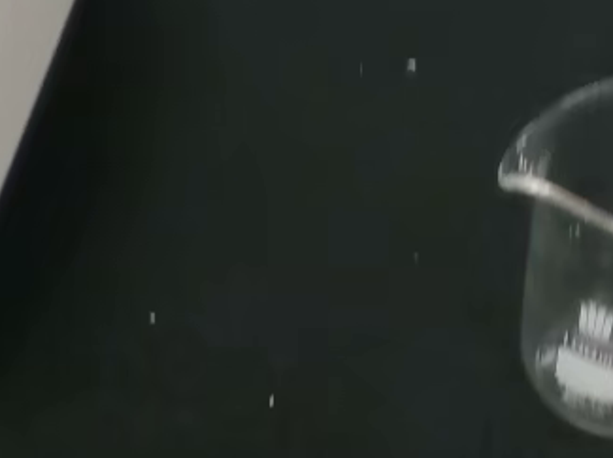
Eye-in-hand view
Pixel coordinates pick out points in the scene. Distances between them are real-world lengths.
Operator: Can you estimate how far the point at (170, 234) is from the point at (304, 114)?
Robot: 6.5 cm.
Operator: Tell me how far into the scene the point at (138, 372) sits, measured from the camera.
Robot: 30.7 cm.
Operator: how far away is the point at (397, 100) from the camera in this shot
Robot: 37.6 cm.
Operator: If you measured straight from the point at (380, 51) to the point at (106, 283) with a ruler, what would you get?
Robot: 13.0 cm.
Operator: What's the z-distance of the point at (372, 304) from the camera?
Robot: 31.8 cm.
